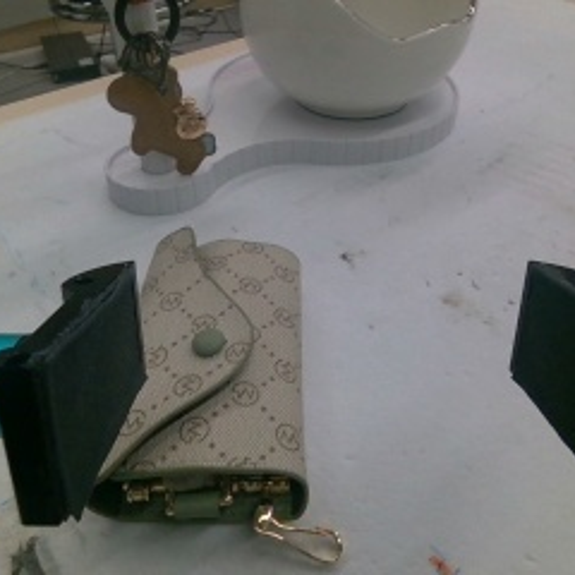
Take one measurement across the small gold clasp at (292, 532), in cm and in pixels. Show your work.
True size ≈ 2.5 cm
Endpoints: (258, 520), (341, 551)
Size in the image = √((341 − 258)² + (551 − 520)²) = 89 px
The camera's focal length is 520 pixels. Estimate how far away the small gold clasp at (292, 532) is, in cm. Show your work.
Depth = focal length × true size / size in the image = 520 × 2.5 / 89 = 14.6 cm
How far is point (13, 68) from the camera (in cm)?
194.5
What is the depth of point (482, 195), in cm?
28.7
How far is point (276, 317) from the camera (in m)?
0.18
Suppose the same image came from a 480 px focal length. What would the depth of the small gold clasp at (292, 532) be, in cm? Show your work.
Depth = focal length × true size / size in the image = 480 × 2.5 / 89 = 13.5 cm
